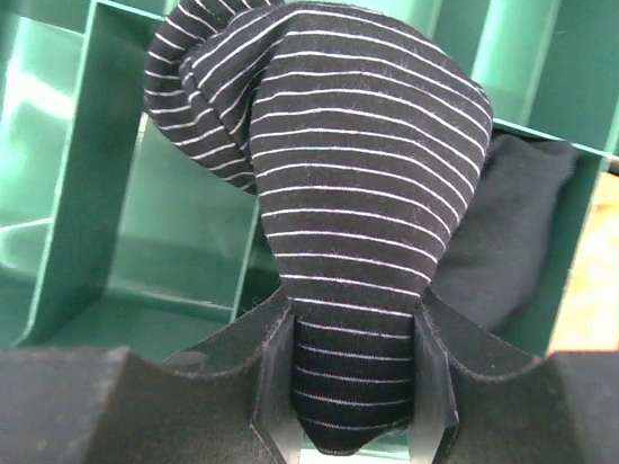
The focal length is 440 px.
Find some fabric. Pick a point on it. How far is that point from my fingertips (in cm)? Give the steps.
Where the fingertips would meet: at (356, 276), depth: about 14.9 cm
Fabric: at (323, 107), depth: about 10.0 cm
Ahead = object depth - fingertip depth = 10.0 - 14.9 = -4.9 cm
Right of the fingertips: about -0.7 cm
Down from the fingertips: about -4.4 cm
Straight-line distance = sqrt(ahead^2 + right^2 + down^2) = sqrt((-4.9)^2 + (-0.7)^2 + (-4.4)^2) = 6.6 cm
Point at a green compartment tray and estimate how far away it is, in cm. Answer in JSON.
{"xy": [589, 39], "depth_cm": 19.0}
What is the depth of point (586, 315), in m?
0.185
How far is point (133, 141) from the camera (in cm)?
18.9
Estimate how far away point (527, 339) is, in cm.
18.0
